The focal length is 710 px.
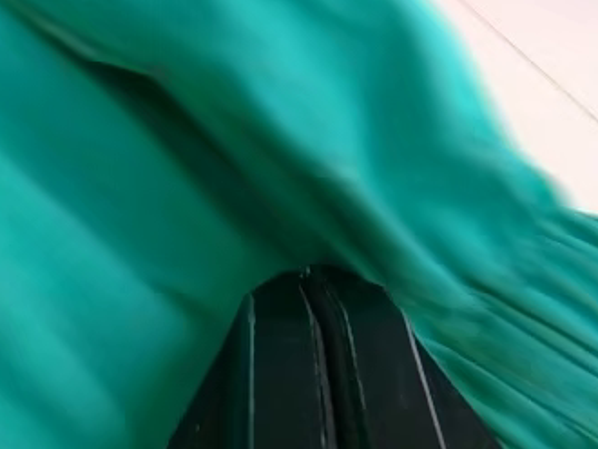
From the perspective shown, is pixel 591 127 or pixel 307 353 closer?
pixel 307 353

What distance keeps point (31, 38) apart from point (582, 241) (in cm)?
8.0

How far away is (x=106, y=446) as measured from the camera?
0.074 metres

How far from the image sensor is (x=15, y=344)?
2.91 inches

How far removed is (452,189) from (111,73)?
4.7cm

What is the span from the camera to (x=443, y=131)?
9.5 cm

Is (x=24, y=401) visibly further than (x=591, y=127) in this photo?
No

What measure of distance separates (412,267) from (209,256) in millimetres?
26

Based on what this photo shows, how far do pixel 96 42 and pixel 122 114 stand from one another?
10 millimetres

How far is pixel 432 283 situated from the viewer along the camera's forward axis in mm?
92

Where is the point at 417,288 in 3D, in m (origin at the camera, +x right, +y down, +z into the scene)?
(0.015, 0.008, 0.092)

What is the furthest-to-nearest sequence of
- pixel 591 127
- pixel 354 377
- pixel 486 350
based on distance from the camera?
pixel 591 127 > pixel 486 350 > pixel 354 377

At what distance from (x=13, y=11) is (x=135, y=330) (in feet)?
0.149

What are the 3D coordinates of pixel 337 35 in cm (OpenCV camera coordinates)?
(0.5, -2.5, 9.6)

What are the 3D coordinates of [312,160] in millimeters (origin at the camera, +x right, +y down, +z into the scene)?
(2, -8, 89)

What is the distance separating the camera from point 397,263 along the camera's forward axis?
0.092m

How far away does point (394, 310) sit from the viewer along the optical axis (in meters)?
0.077

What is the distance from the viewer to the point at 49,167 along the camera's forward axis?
8.8cm

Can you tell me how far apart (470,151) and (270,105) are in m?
0.027

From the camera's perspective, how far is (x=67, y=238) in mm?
85

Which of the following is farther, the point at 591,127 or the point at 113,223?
the point at 591,127

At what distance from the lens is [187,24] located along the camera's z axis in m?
0.090

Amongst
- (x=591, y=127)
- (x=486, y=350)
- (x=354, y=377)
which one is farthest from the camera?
(x=591, y=127)
